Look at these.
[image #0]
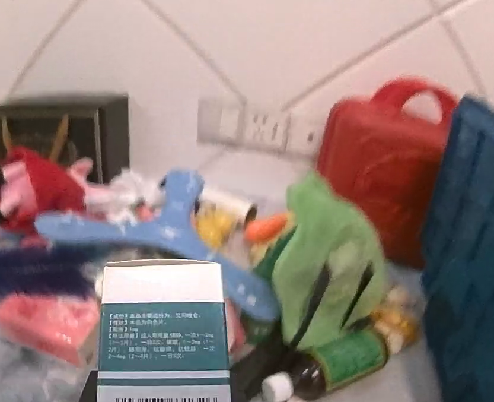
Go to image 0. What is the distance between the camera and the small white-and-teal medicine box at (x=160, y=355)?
9.5 cm.
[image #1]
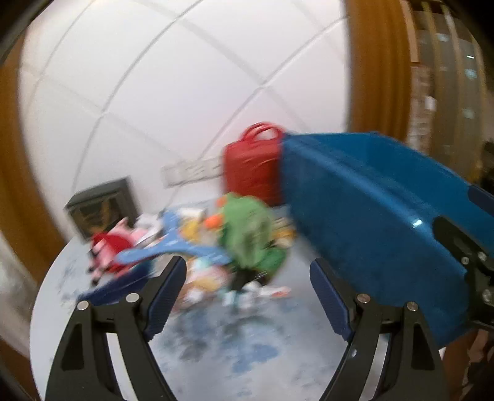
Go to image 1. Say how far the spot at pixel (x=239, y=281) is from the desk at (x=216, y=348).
15.8 cm.
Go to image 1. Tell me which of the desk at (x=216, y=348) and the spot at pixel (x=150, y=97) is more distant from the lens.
The spot at pixel (x=150, y=97).
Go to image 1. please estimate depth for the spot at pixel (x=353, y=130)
69.7 cm.
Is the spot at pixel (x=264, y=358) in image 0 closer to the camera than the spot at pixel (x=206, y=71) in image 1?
Yes.
